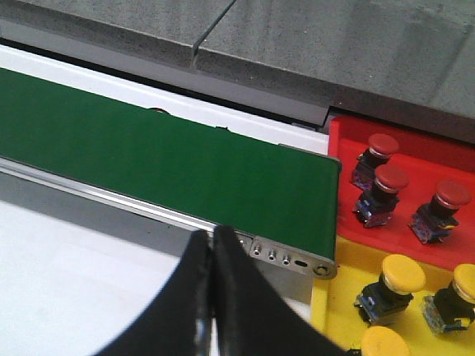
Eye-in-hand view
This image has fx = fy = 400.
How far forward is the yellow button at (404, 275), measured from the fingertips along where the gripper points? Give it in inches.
8.0
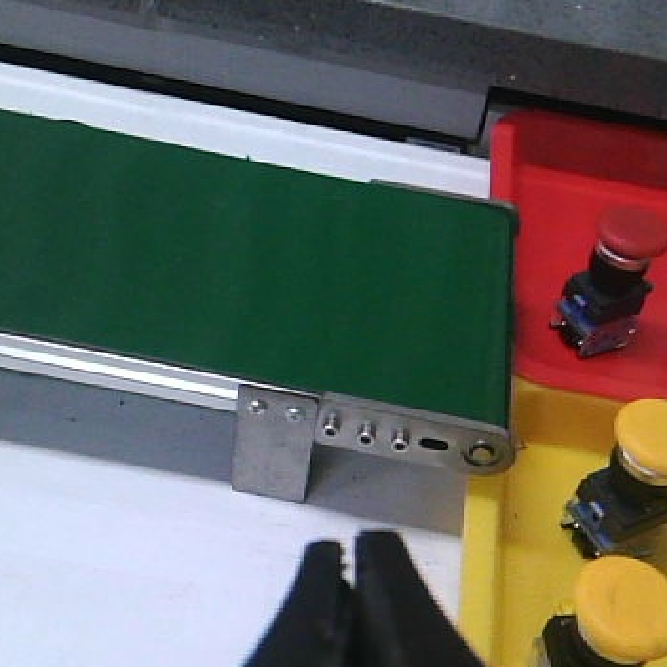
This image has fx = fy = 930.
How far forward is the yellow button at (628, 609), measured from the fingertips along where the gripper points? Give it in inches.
6.5
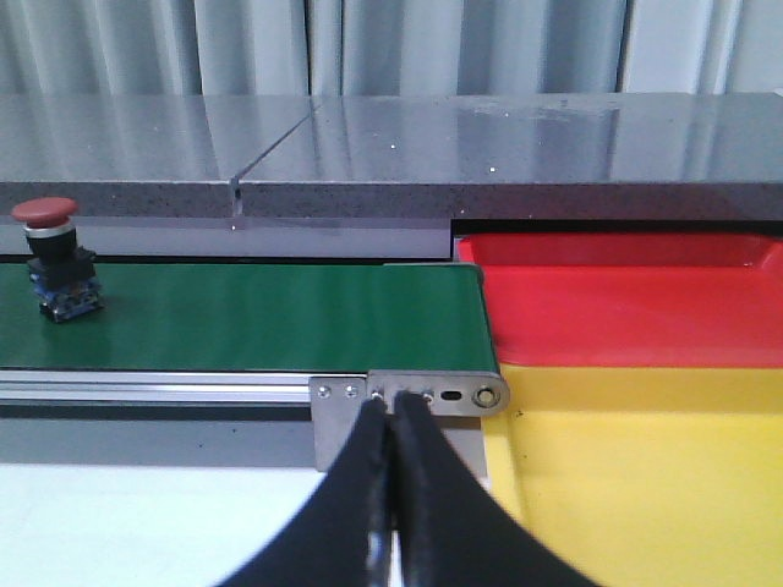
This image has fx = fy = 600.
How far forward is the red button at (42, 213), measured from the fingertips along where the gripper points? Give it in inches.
10.7
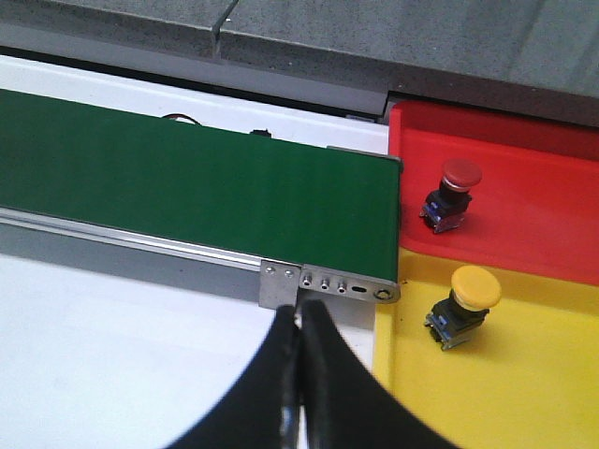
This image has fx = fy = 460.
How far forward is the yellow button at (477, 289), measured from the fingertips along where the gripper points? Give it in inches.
8.4
